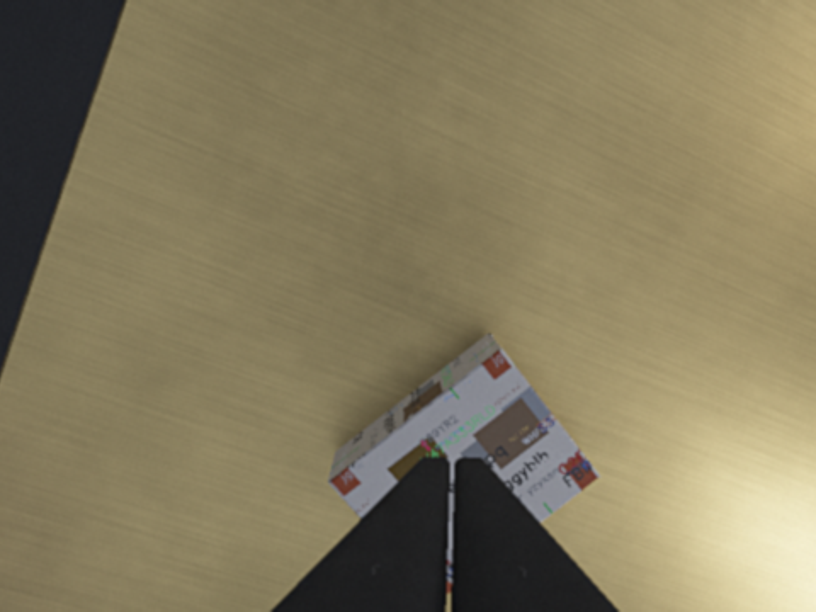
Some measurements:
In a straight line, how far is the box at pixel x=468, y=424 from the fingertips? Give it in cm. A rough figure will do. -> 10
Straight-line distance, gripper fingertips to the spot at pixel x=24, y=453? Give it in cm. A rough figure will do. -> 21
